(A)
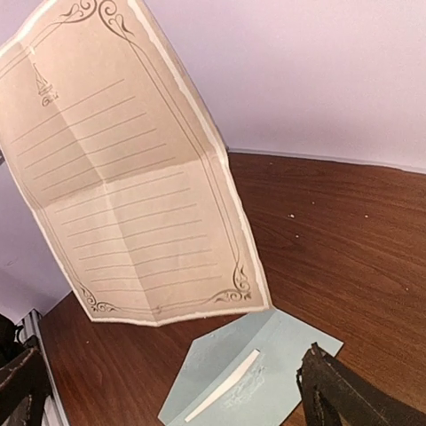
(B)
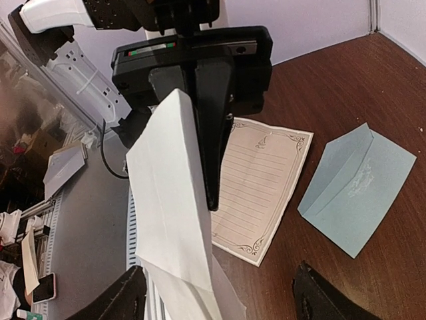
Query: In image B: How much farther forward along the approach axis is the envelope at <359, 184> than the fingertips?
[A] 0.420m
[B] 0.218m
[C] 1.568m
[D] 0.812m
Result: B
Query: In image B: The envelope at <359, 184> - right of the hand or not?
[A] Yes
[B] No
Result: A
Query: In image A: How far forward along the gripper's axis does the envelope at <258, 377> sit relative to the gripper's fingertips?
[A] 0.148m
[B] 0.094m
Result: A
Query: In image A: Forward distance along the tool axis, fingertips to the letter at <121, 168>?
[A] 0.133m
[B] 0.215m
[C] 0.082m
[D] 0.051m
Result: A
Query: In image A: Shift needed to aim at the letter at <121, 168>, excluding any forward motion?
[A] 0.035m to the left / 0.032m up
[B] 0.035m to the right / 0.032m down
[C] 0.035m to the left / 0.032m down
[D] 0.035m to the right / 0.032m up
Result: A
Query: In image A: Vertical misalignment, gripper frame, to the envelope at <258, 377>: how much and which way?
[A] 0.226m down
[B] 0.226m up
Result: A
